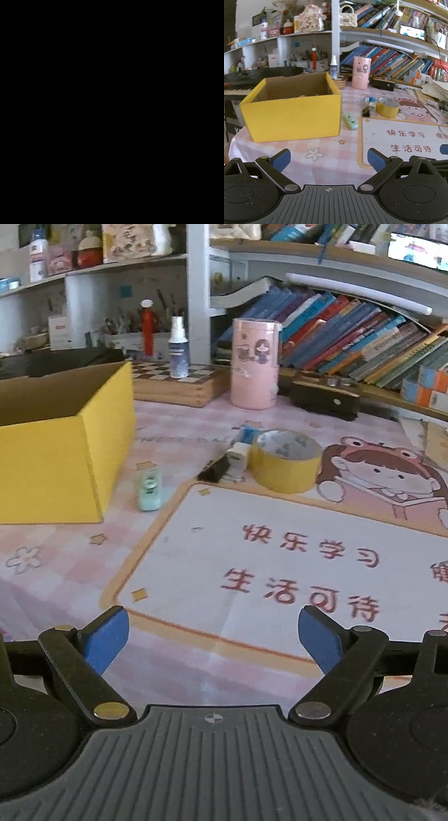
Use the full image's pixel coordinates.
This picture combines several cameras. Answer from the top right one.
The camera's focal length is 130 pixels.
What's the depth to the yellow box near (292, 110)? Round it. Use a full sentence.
The yellow box near (292, 110) has a depth from the camera of 28 cm.
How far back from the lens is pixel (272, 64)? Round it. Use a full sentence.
From the viewpoint of this photo, pixel (272, 64) is 89 cm away.
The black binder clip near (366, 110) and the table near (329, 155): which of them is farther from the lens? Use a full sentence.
Between the black binder clip near (366, 110) and the table near (329, 155), the object deeper in the scene is the black binder clip.
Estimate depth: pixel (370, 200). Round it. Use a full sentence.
In camera coordinates, pixel (370, 200) has a depth of 5 cm.
